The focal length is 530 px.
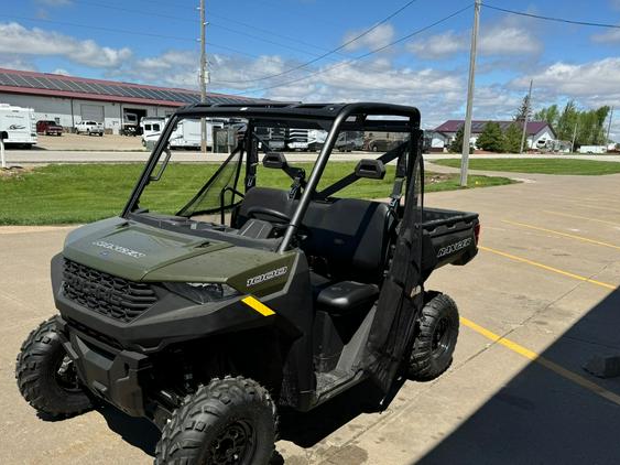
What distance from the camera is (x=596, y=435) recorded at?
11.5 ft

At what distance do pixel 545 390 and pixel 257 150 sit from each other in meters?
2.95

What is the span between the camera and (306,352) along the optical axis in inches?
110

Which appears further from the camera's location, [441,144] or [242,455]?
[441,144]

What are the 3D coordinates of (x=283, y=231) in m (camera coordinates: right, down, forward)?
(-0.15, 0.00, 2.93)

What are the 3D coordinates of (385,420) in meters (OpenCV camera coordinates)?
(0.51, 1.25, 3.58)

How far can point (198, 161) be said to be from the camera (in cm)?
758

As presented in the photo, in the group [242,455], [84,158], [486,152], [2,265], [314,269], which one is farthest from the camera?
[486,152]

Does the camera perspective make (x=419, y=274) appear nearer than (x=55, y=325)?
No

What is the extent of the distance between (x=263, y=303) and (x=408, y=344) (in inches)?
70.8

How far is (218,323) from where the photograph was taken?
2.33 m

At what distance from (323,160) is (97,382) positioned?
5.29 ft

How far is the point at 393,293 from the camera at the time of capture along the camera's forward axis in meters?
3.39

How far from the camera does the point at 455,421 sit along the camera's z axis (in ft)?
11.8

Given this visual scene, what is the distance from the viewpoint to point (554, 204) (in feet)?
55.5

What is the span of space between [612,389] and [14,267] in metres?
6.55

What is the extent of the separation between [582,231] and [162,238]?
37.0 feet

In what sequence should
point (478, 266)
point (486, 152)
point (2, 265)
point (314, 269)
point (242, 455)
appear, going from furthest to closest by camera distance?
point (486, 152) → point (478, 266) → point (2, 265) → point (314, 269) → point (242, 455)

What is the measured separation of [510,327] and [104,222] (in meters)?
4.15

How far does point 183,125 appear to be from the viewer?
383cm

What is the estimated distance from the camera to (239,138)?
4.38m

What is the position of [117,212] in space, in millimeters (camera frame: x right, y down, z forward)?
(-4092, -433, 11269)

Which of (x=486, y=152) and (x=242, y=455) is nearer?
(x=242, y=455)
